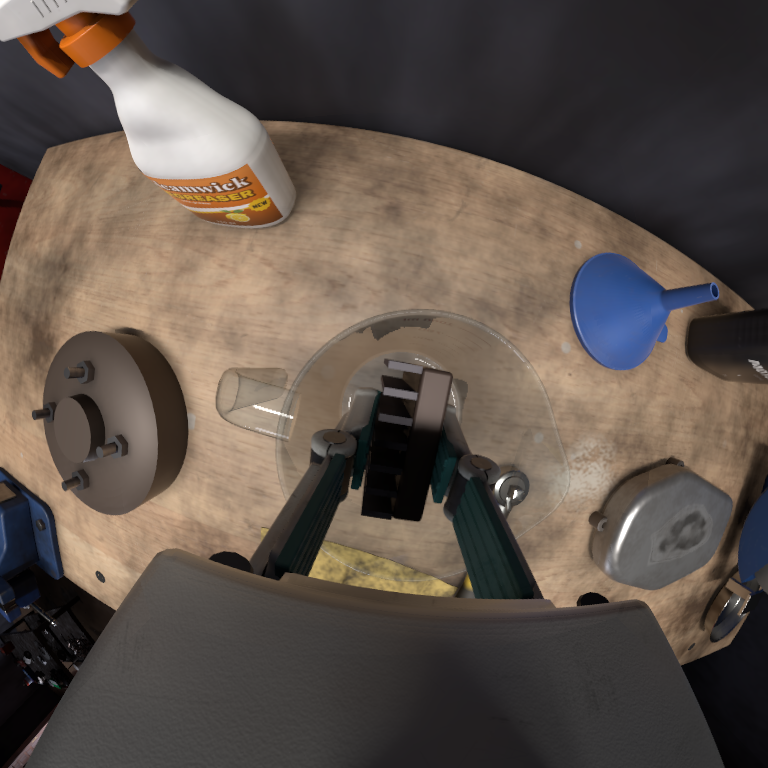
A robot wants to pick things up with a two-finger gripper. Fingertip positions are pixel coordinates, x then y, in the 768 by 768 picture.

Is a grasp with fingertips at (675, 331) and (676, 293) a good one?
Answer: No

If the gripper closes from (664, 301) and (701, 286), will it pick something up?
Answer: Yes

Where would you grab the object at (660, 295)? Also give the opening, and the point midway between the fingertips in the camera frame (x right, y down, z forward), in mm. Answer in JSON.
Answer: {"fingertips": [[668, 272], [683, 326]], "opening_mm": 41, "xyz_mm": [213, -61, 182]}

